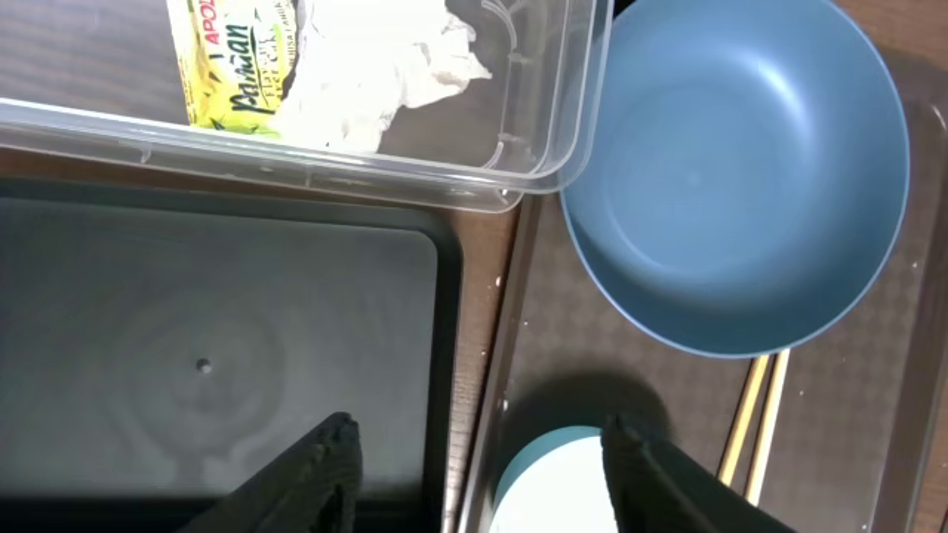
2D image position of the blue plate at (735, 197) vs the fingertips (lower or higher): Higher.
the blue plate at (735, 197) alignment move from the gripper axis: Right by 6.4 in, down by 0.8 in.
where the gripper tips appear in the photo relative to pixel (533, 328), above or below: Below.
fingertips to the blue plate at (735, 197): 10.8 in.
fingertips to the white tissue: 8.4 in.
